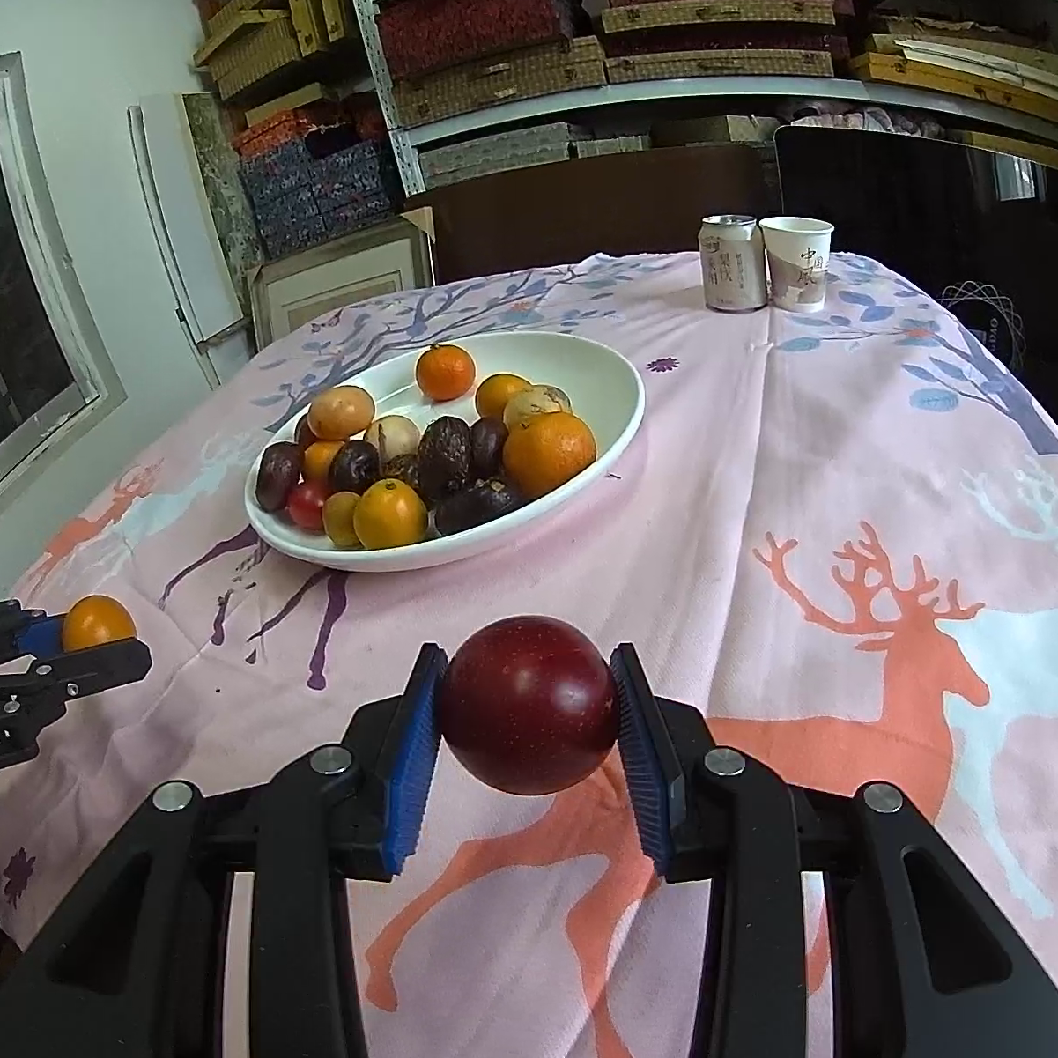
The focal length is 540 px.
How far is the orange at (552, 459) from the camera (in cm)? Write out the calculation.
Real span ~ 3.4 cm
Edge pixels: (531, 421), (565, 481)
Apparent span = sqrt((565 - 531)**2 + (481 - 421)**2) = 69 px
Depth = focal length * real span / apparent span = 540 * 3.4 / 69 = 26.6 cm
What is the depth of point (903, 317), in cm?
37.6
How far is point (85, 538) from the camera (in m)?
0.38
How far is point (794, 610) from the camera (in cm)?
19.9
